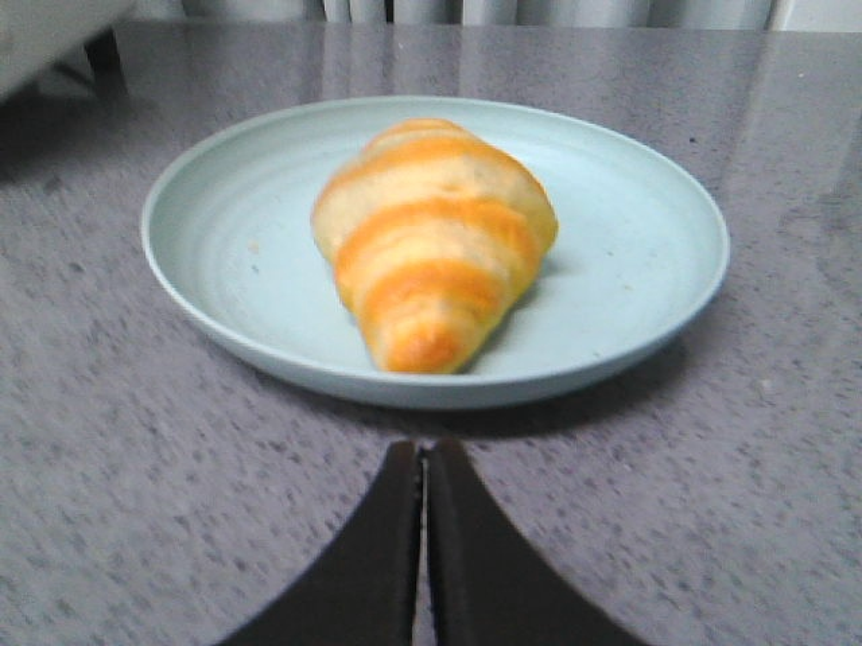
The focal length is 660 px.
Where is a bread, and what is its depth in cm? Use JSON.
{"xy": [435, 228], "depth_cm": 19.8}
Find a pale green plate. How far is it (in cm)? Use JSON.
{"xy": [636, 263], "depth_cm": 25.3}
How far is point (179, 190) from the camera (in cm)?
24.7
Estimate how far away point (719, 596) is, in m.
0.15
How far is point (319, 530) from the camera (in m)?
0.16
